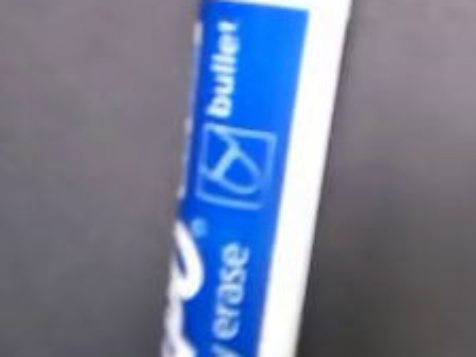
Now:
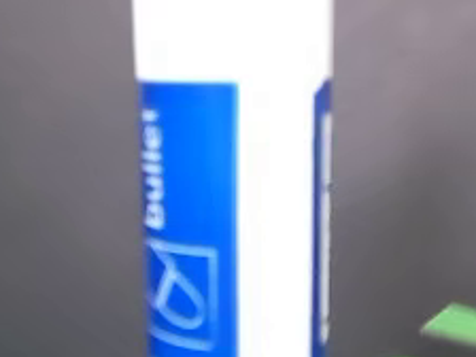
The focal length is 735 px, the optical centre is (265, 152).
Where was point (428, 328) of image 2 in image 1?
out of view
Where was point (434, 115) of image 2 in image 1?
out of view
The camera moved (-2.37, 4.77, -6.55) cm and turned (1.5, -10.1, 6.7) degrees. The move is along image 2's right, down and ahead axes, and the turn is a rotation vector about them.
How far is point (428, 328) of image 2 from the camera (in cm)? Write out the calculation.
Same point in image 1: out of view, so can't triangulate
Estimated depth ≈ 18.1 cm
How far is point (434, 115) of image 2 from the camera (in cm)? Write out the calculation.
Same point in image 1: out of view, so can't triangulate
Estimated depth ≈ 17.1 cm
